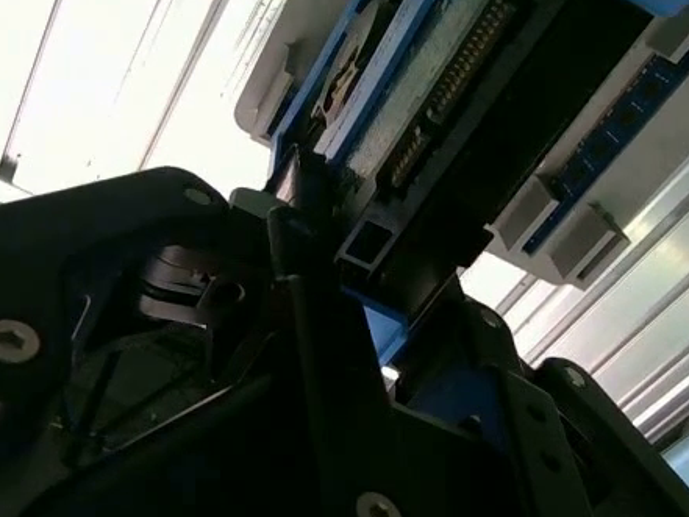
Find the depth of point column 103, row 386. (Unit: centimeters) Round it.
around 125 cm
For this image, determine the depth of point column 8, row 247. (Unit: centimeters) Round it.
around 8 cm
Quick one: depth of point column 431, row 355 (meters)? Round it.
around 0.12 m
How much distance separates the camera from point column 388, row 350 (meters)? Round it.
around 0.12 m
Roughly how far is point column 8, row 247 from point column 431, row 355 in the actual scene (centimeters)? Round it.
around 8 cm
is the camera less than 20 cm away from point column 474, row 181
yes
